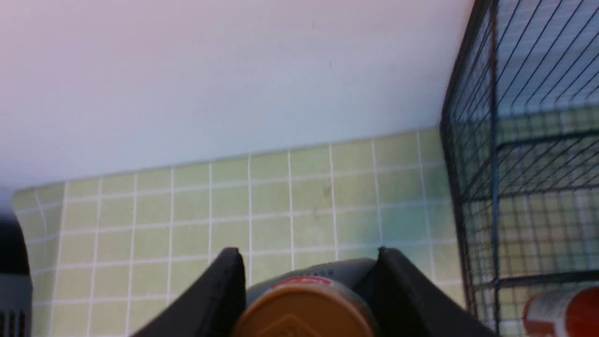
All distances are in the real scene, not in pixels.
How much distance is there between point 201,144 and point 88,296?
232 mm

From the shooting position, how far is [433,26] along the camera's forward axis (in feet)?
0.902

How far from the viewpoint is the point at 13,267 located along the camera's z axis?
534 mm

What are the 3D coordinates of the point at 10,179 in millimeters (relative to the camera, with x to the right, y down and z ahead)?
(-351, 6, 512)

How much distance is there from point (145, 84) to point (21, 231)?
1.191 ft

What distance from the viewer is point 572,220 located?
1.338ft

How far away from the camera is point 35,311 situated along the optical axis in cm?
51.1

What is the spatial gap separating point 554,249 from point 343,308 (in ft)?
1.308

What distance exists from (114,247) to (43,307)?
0.111 m

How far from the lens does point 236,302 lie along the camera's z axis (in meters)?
0.100

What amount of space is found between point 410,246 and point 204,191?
24.3cm

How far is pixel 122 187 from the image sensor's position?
20.86 inches

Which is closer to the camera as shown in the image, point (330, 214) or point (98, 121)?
point (98, 121)

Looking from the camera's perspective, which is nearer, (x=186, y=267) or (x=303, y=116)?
(x=303, y=116)

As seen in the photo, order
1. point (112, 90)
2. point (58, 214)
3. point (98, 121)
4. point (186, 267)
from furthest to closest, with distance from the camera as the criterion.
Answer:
point (58, 214)
point (186, 267)
point (98, 121)
point (112, 90)

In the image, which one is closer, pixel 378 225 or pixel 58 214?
pixel 378 225

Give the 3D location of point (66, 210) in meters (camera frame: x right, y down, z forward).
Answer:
(-0.298, 0.047, 0.539)

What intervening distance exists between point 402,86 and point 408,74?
0.020m

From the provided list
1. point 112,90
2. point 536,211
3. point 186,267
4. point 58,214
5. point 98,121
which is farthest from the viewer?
point 58,214

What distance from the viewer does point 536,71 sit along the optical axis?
0.357 meters

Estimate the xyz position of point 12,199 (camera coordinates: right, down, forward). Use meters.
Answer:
(-0.383, 0.033, 0.562)

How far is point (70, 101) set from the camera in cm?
33.5

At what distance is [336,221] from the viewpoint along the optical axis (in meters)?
0.459
